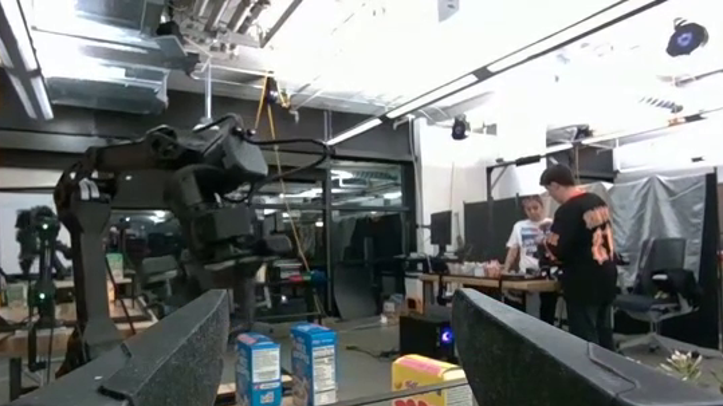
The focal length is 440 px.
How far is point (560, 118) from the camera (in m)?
4.617
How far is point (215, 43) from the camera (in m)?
3.529
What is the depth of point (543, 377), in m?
0.072
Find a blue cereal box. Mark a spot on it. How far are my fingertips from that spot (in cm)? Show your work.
Where the fingertips would meet: at (352, 312), depth ≈ 10.9 cm
Blue cereal box: at (256, 377), depth ≈ 60.1 cm
Ahead = object depth − fingertip depth = 60.1 − 10.9 = 49.2 cm
Right of the fingertips ≈ -8.4 cm
Down from the fingertips ≈ 17.3 cm
Straight-line distance = √(ahead² + right² + down²) = √(49.2² + (-8.4)² + 17.3²) = 52.8 cm
